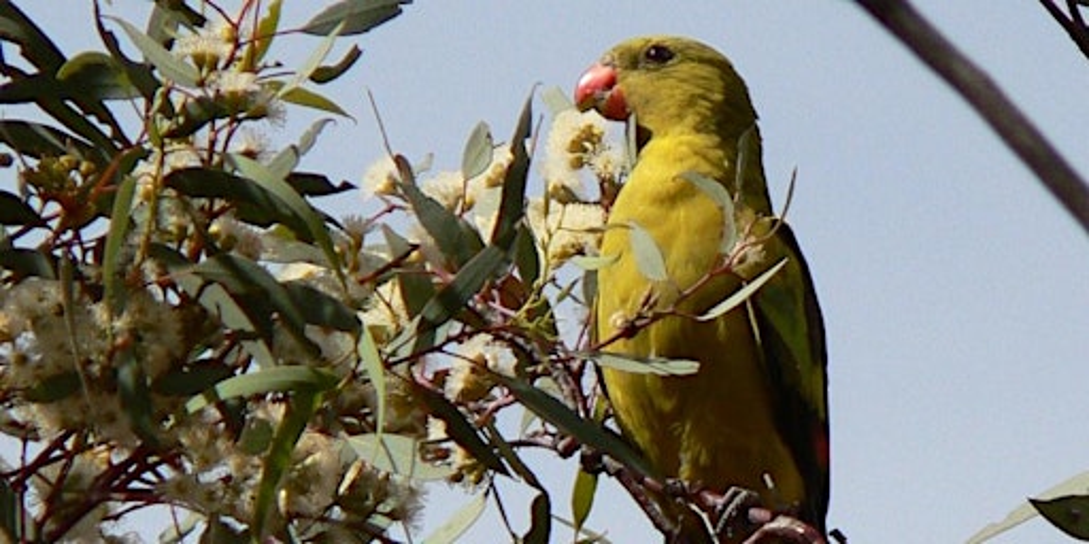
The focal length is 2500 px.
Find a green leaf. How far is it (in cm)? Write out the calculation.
Pixel: (575, 423)
Edges: (494, 375), (654, 472)
Span in pixels = √((654 - 494)² + (472 - 375)²) = 187 px
Actual span ≈ 5.8 cm
Distance = focal length · actual span / span in pixels = 2500 · 5.8 / 187 = 77.5 cm
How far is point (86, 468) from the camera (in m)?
0.724
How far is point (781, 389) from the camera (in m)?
1.067
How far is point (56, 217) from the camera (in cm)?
72.9
